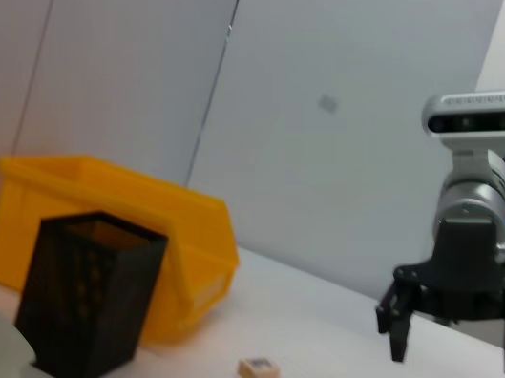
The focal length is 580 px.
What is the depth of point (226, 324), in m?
0.644
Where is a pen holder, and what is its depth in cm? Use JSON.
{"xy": [90, 306], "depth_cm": 43.3}
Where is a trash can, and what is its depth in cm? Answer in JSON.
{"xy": [124, 225], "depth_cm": 50.8}
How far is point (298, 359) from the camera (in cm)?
60.9
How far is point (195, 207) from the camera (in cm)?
66.2
